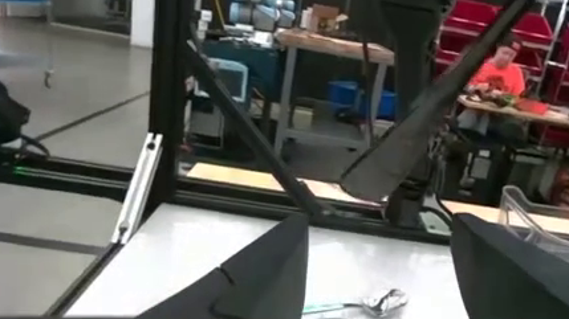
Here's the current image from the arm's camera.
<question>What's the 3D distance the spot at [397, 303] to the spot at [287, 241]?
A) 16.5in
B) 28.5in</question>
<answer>A) 16.5in</answer>
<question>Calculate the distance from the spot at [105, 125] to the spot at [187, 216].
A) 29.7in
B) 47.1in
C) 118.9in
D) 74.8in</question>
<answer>C) 118.9in</answer>
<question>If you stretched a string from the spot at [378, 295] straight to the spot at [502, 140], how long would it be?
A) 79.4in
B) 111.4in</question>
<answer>B) 111.4in</answer>
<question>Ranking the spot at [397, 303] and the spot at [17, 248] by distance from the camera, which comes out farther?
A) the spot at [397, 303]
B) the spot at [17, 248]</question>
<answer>B) the spot at [17, 248]</answer>
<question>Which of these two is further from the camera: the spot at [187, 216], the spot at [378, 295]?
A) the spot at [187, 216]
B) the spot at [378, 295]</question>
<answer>A) the spot at [187, 216]</answer>
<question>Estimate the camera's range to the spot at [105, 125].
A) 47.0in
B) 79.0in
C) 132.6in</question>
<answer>C) 132.6in</answer>
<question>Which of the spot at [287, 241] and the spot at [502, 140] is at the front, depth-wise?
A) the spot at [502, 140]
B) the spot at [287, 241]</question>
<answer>B) the spot at [287, 241]</answer>
